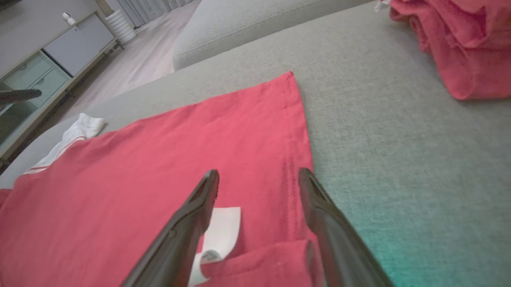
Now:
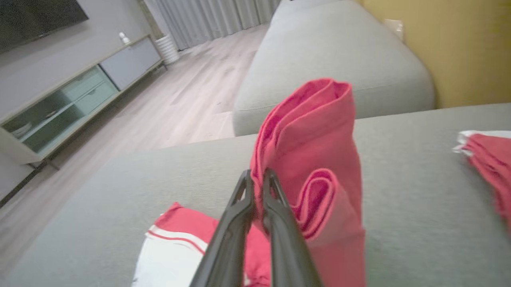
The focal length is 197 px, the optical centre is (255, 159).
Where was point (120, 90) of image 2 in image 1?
[73, 76]
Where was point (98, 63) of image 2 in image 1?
[41, 48]
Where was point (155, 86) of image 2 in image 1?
[112, 68]
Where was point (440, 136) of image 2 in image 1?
[368, 12]
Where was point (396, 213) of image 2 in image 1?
[306, 85]
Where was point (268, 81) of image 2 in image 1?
[205, 19]
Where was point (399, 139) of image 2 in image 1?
[324, 25]
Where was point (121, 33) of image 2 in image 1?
[64, 14]
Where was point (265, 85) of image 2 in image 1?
[202, 23]
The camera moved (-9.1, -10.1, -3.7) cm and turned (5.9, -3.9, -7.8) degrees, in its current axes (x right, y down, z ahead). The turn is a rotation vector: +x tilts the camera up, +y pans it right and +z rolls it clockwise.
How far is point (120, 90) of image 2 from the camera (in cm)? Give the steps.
Same point in image 1: (73, 76)
Lens distortion: too large to triangulate
Depth: about 212.9 cm
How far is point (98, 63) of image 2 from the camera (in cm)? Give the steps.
Same point in image 1: (41, 48)
Lens distortion: too large to triangulate
Depth: about 191.2 cm
